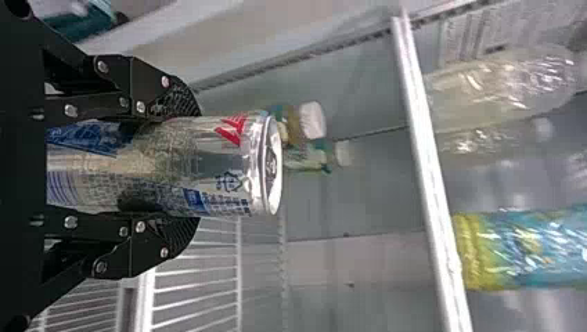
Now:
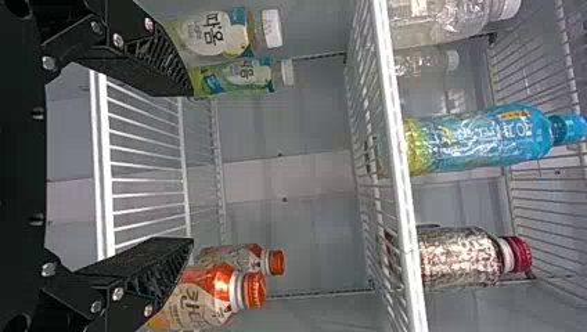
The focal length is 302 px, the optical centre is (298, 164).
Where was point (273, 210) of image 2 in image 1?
[339, 297]
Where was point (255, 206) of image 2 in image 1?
[319, 291]
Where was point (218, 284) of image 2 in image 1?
out of view
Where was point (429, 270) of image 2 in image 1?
out of view
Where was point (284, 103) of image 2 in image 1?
[349, 179]
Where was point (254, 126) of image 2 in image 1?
[318, 203]
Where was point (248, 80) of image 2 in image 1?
[302, 164]
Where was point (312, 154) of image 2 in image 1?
[380, 235]
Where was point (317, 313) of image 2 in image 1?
out of view
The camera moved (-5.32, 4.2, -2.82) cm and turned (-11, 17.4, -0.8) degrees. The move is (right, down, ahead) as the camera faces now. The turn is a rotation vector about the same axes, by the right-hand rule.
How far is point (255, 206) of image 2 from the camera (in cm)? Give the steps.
Match in image 1: (319, 291)
Lens distortion: small
Corrected for the turn = (319, 291) rotated by (11, -17.4, 0.8) degrees = (226, 229)
Disparity in x = 226 - 255 = -29 px
Pixels from centre = 226 - 298 = -72 px
Depth = (focal length * move right - pixels from centre * move ahead) / disparity = (302 * (-5.32) - (-72) * (-2.82)) / (-29) = (-1606.64 - 203.04) / (-29) = -1809.68 / (-29) = 62.4 cm
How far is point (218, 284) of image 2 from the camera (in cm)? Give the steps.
Match in image 1: out of view, so can't triangulate
Depth ≈ 31.4 cm
